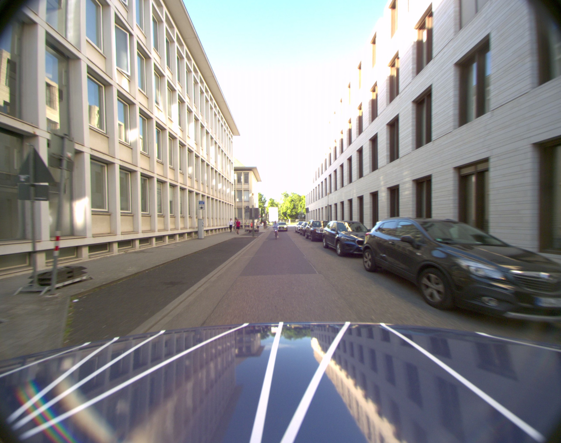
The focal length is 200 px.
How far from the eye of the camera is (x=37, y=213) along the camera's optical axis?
560 cm

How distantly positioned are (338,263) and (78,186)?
32.2ft

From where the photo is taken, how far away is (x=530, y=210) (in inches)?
215

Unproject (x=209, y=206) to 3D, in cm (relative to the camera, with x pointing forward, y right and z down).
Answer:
(1979, -728, -173)

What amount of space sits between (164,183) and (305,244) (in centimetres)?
999

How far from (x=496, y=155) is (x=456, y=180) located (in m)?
1.59

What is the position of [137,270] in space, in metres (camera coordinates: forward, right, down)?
(6.61, -4.82, 1.55)

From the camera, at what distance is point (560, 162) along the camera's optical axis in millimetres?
5331

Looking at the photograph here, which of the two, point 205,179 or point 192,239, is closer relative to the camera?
point 192,239

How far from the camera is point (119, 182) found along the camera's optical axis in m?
9.00

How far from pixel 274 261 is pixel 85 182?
7422mm

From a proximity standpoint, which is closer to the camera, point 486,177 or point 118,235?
point 486,177

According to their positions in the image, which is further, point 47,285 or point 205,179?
point 205,179

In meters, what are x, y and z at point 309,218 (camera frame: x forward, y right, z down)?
(43.81, 6.28, -1.17)

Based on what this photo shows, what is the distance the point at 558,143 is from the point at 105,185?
14.6 m

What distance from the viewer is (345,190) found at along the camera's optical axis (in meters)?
20.5

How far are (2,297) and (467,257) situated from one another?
9144mm

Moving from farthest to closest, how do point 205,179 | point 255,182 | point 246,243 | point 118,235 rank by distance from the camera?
point 255,182, point 205,179, point 246,243, point 118,235

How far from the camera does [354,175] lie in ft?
58.6

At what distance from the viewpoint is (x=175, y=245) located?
12.6 m

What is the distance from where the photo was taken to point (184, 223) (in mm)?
14637

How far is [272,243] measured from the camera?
15.6 m

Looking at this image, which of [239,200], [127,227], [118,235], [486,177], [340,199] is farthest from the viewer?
[239,200]
